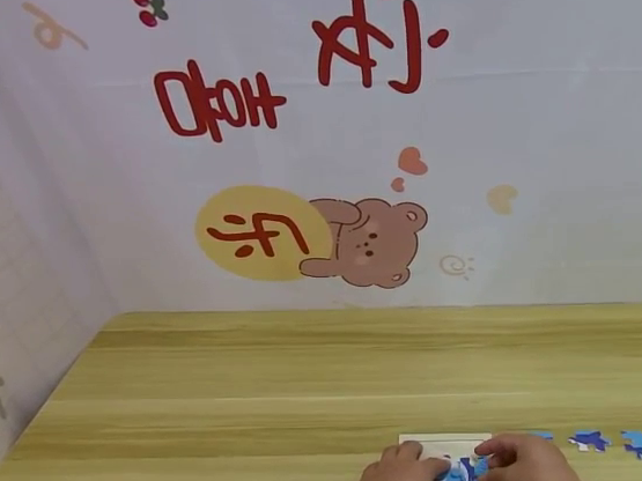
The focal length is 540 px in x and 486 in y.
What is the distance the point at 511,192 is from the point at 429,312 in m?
0.241

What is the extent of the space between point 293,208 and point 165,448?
1.154 ft

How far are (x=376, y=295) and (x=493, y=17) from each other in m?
0.451

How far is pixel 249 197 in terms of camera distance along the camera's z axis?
0.735m

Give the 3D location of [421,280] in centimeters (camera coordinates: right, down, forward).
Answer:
(14.9, 6.7, 79.7)

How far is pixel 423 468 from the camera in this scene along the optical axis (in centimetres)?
50.5

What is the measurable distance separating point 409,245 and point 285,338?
0.755 feet

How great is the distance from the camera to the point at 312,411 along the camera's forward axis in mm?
669

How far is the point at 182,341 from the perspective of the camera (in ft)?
2.655

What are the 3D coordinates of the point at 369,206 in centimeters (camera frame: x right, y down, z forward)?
(6.5, -5.0, 72.2)

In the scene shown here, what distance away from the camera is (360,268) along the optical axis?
2.584 ft

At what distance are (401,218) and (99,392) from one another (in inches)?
17.94

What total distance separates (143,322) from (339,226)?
337mm

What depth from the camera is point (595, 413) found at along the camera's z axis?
59.7 centimetres

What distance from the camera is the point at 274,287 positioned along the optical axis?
32.49 inches

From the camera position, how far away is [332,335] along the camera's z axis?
2.585 feet

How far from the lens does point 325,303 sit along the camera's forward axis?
83.9cm

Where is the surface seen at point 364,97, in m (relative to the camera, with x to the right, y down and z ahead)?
(0.050, -0.180, 0.627)
